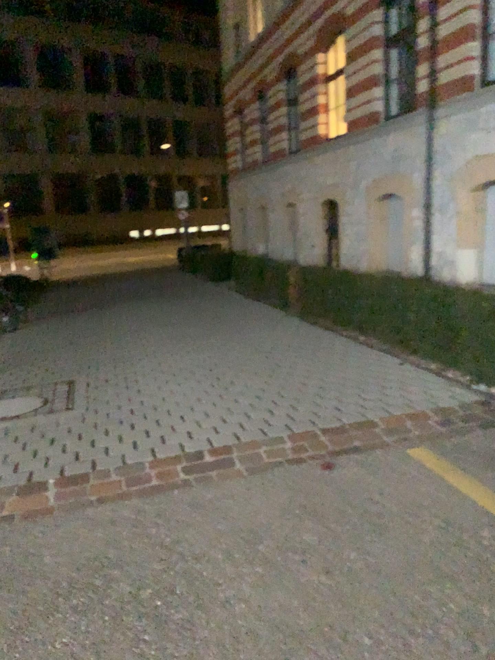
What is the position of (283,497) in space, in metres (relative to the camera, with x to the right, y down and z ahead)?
(0.21, 0.98, 3.04)

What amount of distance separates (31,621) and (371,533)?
156cm

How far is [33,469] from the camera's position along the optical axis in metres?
3.64

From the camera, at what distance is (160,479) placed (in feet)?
11.1

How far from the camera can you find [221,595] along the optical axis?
2.26 m

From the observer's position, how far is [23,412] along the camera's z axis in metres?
4.73

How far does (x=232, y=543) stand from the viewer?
2623mm

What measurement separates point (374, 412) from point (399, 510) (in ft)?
4.42

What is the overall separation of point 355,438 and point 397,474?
0.55 metres

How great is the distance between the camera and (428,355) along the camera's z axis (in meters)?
4.99

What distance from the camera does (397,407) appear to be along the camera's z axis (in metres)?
4.16

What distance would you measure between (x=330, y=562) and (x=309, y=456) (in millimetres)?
1130

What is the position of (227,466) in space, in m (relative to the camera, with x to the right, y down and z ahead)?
(-0.13, 0.93, 3.50)

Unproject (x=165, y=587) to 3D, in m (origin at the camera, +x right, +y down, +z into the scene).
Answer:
(-0.35, 1.15, 2.34)

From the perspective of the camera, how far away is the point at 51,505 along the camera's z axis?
317cm

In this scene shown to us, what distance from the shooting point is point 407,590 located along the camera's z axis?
2209mm

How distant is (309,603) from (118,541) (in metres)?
1.06
